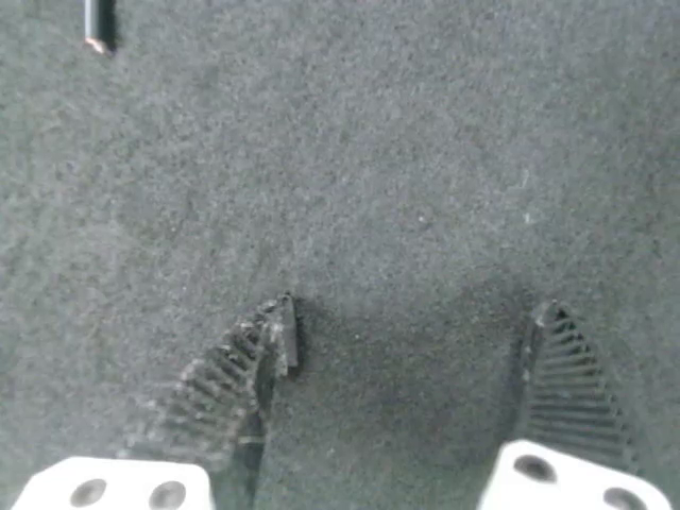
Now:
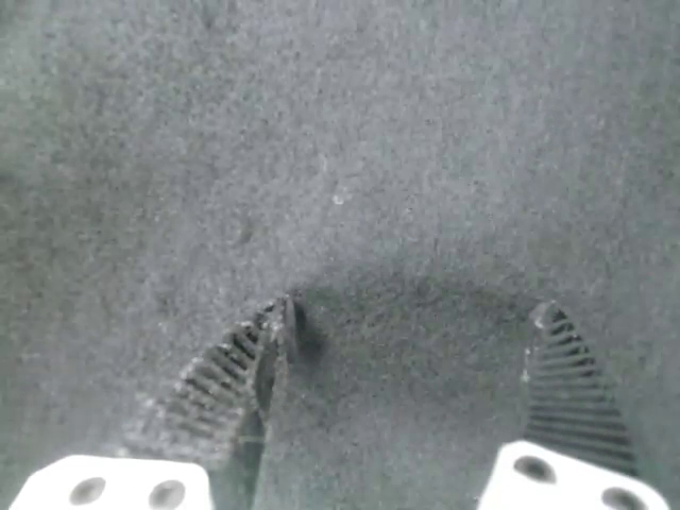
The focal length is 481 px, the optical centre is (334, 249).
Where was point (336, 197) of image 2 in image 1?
[524, 217]
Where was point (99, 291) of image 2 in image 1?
[258, 233]
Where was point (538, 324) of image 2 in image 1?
moved
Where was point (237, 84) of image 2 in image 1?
[471, 73]
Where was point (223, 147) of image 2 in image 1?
[434, 131]
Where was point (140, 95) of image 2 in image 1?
[371, 50]
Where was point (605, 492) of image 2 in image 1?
on the gripper
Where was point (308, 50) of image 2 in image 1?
[552, 65]
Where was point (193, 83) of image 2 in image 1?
[428, 57]
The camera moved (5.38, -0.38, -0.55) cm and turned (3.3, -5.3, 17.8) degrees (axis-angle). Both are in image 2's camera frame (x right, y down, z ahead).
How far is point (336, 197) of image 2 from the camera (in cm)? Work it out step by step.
Same point in image 1: (524, 217)
Lens distortion: small
Without the rotation = (524, 217) rotated by (-3.3, 5.3, -17.8) degrees = (560, 178)
Parallax in x = 560 - 336 = 224 px
Pixels from centre = 560 - 334 = 226 px
Depth = (focal length * move right - pixels from centre * move ahead) / parallax = (481 * 5.38 - 226 * (-0.55)) / 224 = (2587.78 - (-124.3)) / 224 = 2712.08 / 224 = 12.1 cm
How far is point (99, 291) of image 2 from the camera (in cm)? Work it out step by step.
Same point in image 1: (258, 233)
Lens distortion: small
Without the rotation = (258, 233) rotated by (-3.3, 5.3, -17.8) degrees = (305, 277)
Parallax in x = 305 - 99 = 206 px
Pixels from centre = 305 - 334 = -29 px
Depth = (focal length * move right - pixels from centre * move ahead) / parallax = (481 * 5.38 - (-29) * (-0.55)) / 206 = (2587.78 - 15.95) / 206 = 2571.83 / 206 = 12.5 cm
